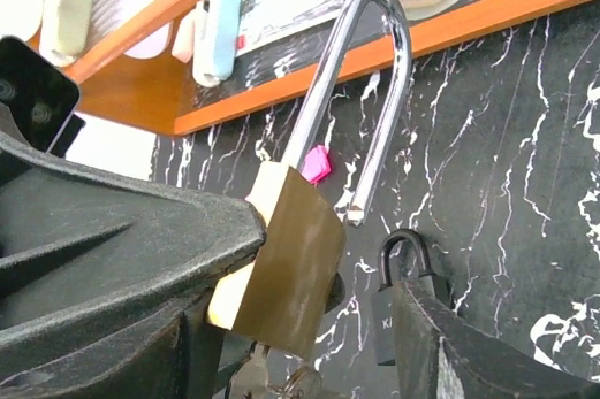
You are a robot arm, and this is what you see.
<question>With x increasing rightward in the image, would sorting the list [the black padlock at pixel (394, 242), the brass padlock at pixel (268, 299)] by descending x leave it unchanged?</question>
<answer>yes</answer>
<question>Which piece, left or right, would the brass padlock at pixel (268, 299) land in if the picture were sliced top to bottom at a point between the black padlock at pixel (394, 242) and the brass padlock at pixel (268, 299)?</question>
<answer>left</answer>
